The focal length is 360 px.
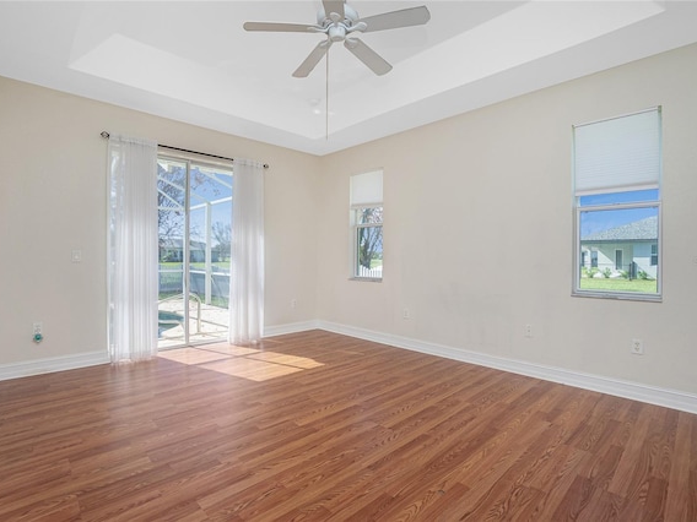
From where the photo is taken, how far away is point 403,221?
5.02 m

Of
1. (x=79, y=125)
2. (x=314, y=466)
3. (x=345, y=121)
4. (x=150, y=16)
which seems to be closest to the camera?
(x=314, y=466)

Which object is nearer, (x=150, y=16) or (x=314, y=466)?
(x=314, y=466)

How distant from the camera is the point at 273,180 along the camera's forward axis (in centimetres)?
561

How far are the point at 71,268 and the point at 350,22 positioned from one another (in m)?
3.66

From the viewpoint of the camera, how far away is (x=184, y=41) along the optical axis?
142 inches

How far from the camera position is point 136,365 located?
4008 mm

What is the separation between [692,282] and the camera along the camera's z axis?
2.95 metres

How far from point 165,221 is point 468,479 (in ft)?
14.1

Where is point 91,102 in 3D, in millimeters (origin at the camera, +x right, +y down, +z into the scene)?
(-2814, -1740, 3957)

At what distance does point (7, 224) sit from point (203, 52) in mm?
2572

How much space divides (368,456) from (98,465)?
5.18 ft

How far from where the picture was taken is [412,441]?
2428 millimetres

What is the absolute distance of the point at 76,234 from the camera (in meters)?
3.86

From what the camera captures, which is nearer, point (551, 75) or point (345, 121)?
point (551, 75)

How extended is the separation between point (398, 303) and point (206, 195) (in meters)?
3.04

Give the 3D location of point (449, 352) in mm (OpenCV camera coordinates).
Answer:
(1242, 1121, 4473)

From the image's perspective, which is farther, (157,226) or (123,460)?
(157,226)

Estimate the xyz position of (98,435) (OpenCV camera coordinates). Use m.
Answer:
(-1.69, 1.18, 2.44)

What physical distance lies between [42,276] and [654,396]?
5809 millimetres

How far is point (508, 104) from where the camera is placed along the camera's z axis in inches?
157

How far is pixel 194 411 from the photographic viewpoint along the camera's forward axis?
285cm

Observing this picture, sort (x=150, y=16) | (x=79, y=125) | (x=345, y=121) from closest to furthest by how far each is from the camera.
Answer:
(x=150, y=16)
(x=79, y=125)
(x=345, y=121)
